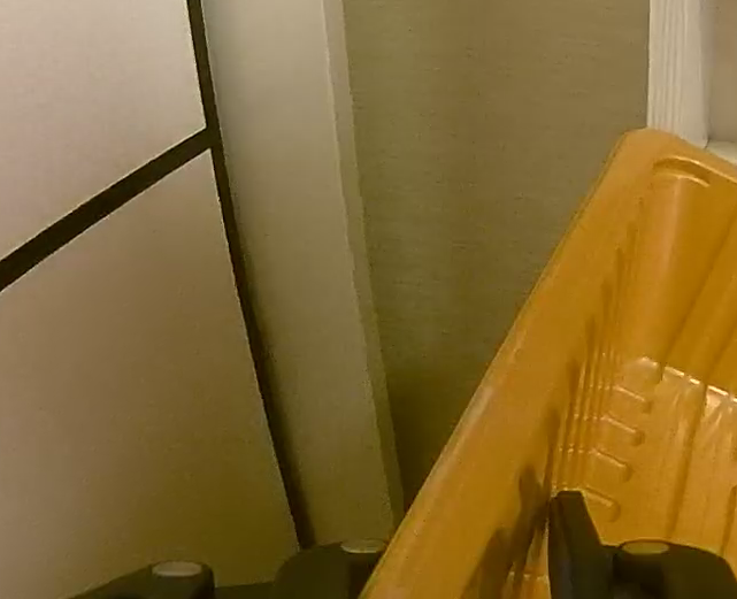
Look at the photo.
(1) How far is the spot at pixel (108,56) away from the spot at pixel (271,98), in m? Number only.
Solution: 0.085
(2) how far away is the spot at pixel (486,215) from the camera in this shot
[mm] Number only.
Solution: 421
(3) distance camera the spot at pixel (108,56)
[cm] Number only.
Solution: 32.4
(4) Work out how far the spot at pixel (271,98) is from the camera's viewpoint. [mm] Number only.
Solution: 384
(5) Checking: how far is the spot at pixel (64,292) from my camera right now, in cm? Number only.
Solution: 32.2
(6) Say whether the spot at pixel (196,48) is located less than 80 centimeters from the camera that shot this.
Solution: Yes.
